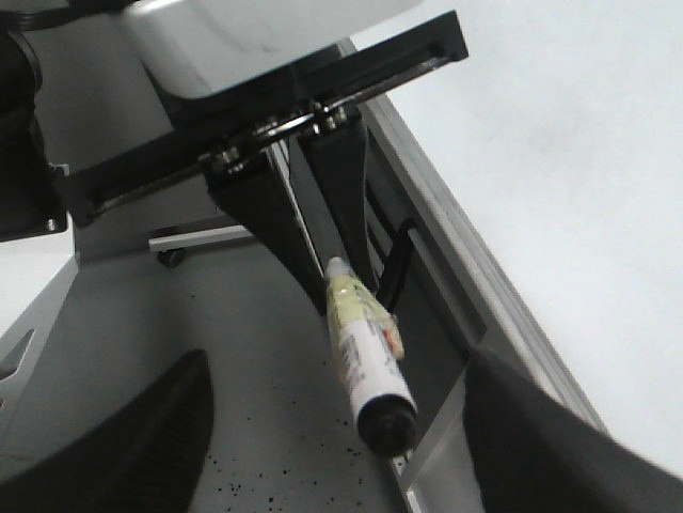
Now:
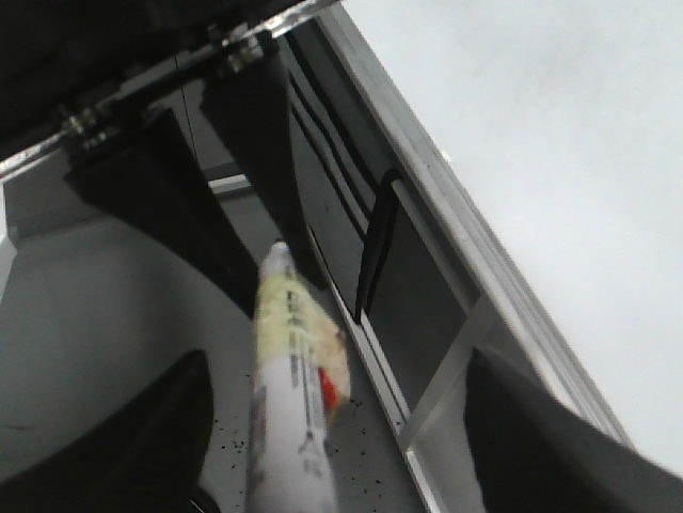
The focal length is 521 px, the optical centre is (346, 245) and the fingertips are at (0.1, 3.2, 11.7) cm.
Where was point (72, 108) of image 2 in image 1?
[224, 145]
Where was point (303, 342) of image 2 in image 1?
[371, 314]
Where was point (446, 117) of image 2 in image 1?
[463, 174]
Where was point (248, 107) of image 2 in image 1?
[335, 153]
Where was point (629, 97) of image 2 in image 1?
[614, 165]
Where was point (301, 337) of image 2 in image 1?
[369, 311]
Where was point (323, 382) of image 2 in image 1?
[387, 339]
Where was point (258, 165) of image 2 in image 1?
[339, 192]
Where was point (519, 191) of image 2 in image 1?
[524, 237]
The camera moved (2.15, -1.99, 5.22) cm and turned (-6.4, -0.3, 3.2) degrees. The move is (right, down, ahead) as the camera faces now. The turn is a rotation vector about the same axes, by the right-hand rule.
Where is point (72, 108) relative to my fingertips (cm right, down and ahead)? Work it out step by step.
Match in image 1: (224, 145)
Lens distortion: small
Without the rotation = (224, 145) rotated by (6.4, 0.3, -3.2) degrees = (216, 90)
Disparity in x = 216 - 72 = 144 px
Pixels from centre = 216 - 346 = -130 px
Depth = (focal length · move right - pixels from centre · move ahead) / disparity = (521 · 2.15 - (-130) · 5.22) / 144 = (1120.15 - (-678.6)) / 144 = 1798.75 / 144 = 12.5 cm
Right of the camera = (x - centre x) · depth / focal length = (72 - 346) · 12.5 / 521 = -6.6 cm
Down from the camera = (y - centre y) · depth / focal length = (108 - 245) · 12.5 / 521 = -3.3 cm
From the fingertips = (right, down, depth) - fingertips = (-6.6, -3.3, 12.5) - (0.1, 3.2, 11.7) = (-6.7, -6.5, 0.8) cm
Between the fingers? no
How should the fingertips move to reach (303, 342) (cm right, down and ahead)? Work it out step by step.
Match in image 1: (371, 314)
Lens distortion: small
Without the rotation = (371, 314) rotated by (6.4, 0.3, -3.2) degrees = (376, 254)
Disparity in y = 254 - 342 = -88 px
Pixels from centre = 254 - 245 = 9 px
Depth = (focal length · move down - pixels from centre · move ahead) / disparity = (521 · (-1.99) - 9 · 5.22) / (-88) = (-1036.79 - 46.98) / (-88) = -1083.77 / (-88) = 12.3 cm
Right of the camera = (x - centre x) · depth / focal length = (303 - 346) · 12.3 / 521 = -1.0 cm
Down from the camera = (y - centre y) · depth / focal length = (342 - 245) · 12.3 / 521 = 2.3 cm
From the fingertips = (right, down, depth) - fingertips = (-1.0, 2.3, 12.3) - (0.1, 3.2, 11.7) = (-1.1, -0.9, 0.6) cm
Between the fingers? maybe
